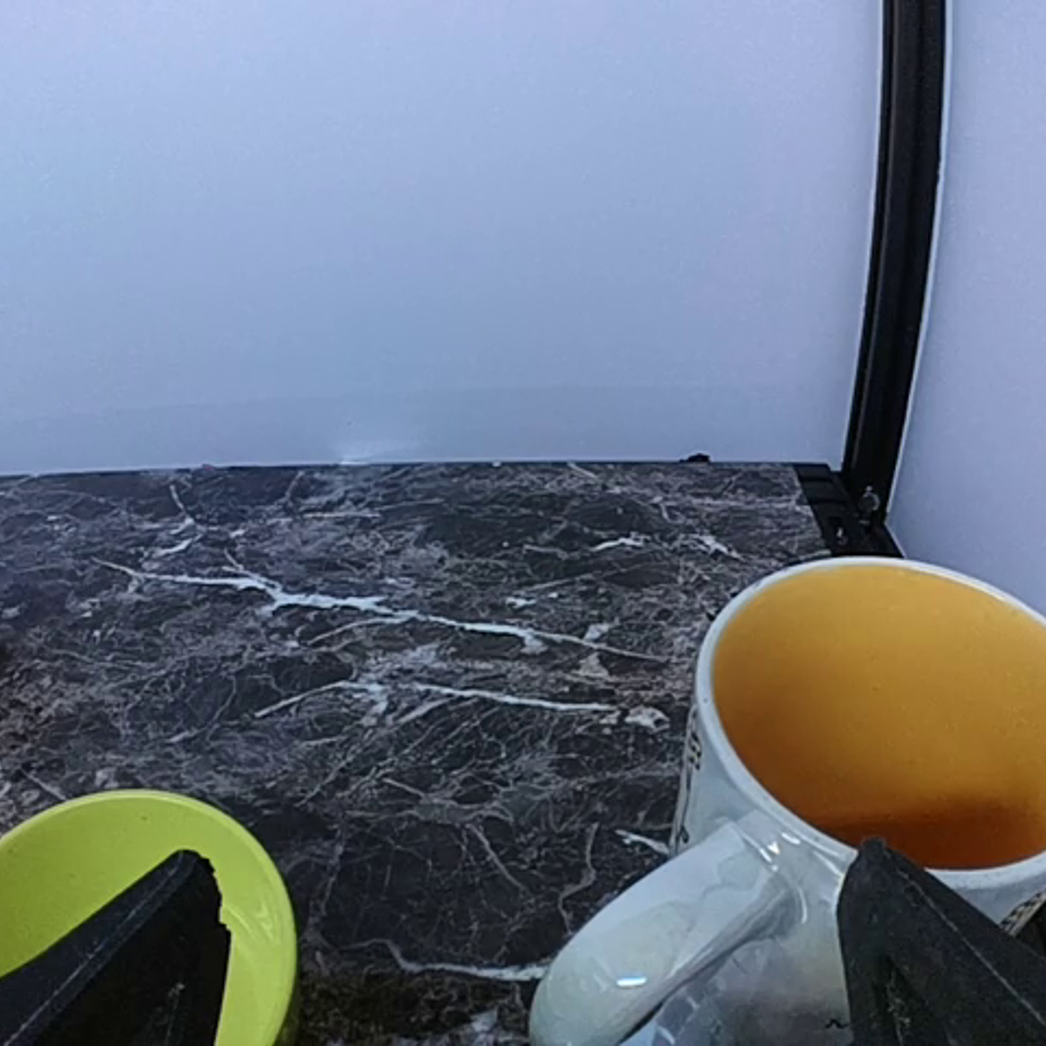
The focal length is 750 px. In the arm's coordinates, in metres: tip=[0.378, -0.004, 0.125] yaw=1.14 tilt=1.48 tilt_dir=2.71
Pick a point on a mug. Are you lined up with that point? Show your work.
Mug: at (903, 722)
Going straight down, the gripper lands at: (539, 974)
Error right in the image ≈ 0.093 m
Error up in the image ≈ 0.068 m
Image right, in the arm's axes = (cos(yaw), sin(yaw)) = (cos(1.14), sin(1.14)) = (0.418, 0.909)
Image up, in the arm's axes = (-sin(yaw), cos(yaw)) = (-0.909, 0.418)
Move = error right × image right + error up × image up = 0.093 × (0.418, 0.909) + 0.068 × (-0.909, 0.418) = (-0.023, 0.113) m
Target = tip + move = (0.378, -0.004) + (-0.023, 0.113) = (0.355, 0.109) m
Distance to move = √((-0.023)² + 0.113²) = 0.115 m
Lined up (within 0.02 m)? 0.115 ≥ 0.02, so no
